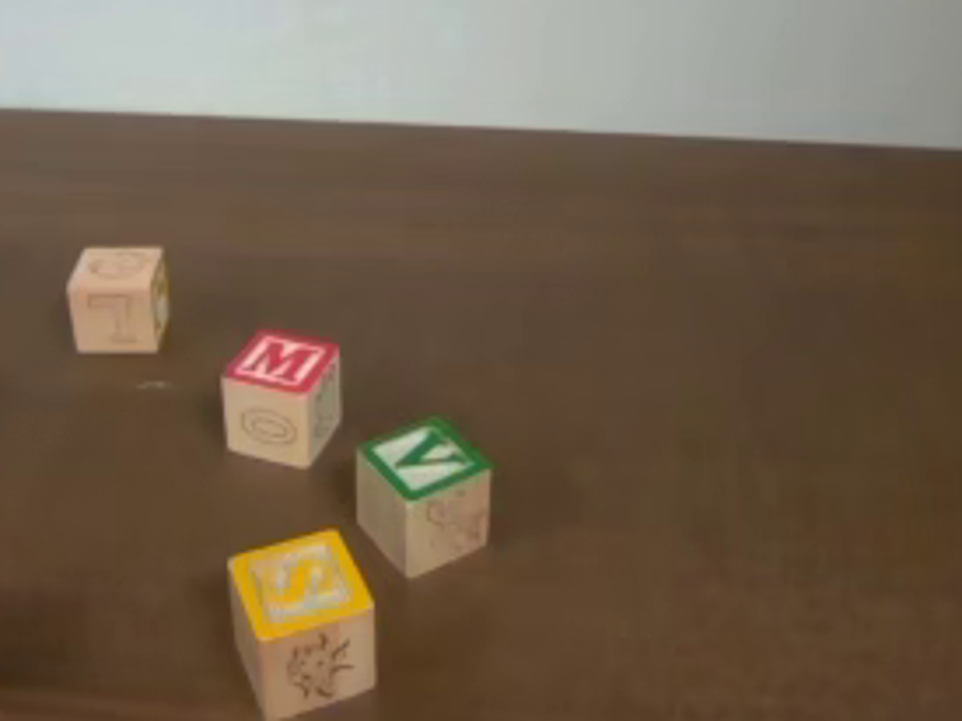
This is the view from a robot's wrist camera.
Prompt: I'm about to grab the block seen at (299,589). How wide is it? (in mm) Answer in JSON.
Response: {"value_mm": 34}

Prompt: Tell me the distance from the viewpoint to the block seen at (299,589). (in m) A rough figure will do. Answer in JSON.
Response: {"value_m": 0.29}

